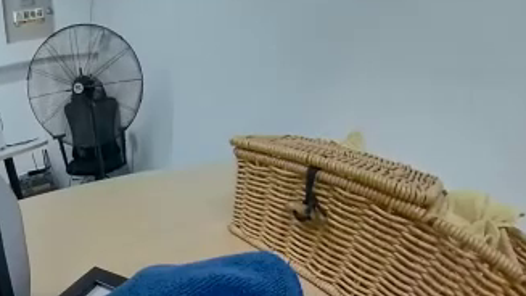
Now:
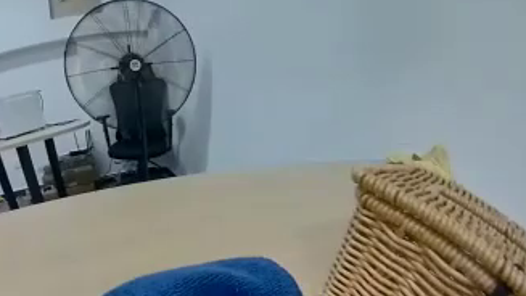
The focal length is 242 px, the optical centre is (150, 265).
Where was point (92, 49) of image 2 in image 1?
[46, 72]
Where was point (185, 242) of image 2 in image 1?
[137, 208]
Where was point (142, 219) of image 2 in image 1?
[104, 200]
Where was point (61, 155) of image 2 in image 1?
[21, 174]
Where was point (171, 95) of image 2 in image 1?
[121, 113]
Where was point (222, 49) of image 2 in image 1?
[167, 68]
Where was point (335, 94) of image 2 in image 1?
[264, 100]
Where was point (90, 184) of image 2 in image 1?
hidden
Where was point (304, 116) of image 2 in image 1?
[240, 122]
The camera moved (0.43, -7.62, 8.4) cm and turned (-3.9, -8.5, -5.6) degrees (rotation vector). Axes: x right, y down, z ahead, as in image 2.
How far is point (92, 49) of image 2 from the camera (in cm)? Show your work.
Match in image 1: (46, 72)
Lens distortion: too large to triangulate
Depth: about 136.8 cm
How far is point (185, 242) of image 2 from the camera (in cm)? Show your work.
Match in image 1: (137, 208)
Lens distortion: small
Corrected for the turn = (137, 208) rotated by (3.9, 8.5, 5.6) degrees = (180, 191)
Parallax in y = 191 - 242 = -51 px
Pixels from centre = 191 - 265 = -74 px
Depth = (focal length * move down - pixels from centre * move ahead) / parallax = (242 * (-7.62) - (-74) * 8.4) / (-51) = (-1844.04 - (-621.6)) / (-51) = -1222.44 / (-51) = 24.0 cm
